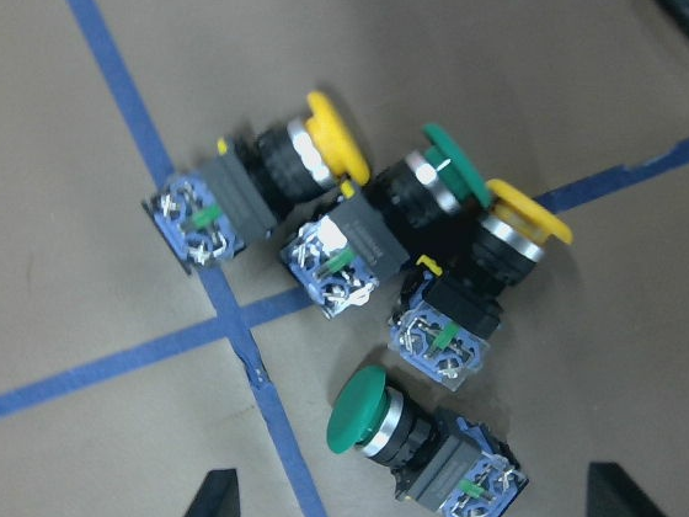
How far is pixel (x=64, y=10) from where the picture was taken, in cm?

22.3 cm from the camera.

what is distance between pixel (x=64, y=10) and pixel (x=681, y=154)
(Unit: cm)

Around 25.0 cm, point to point.

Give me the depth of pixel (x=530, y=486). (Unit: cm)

25.8 cm.

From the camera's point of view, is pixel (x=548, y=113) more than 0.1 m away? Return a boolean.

true

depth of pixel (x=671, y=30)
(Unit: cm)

That's 22.3 cm.

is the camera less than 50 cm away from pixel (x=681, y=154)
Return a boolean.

true

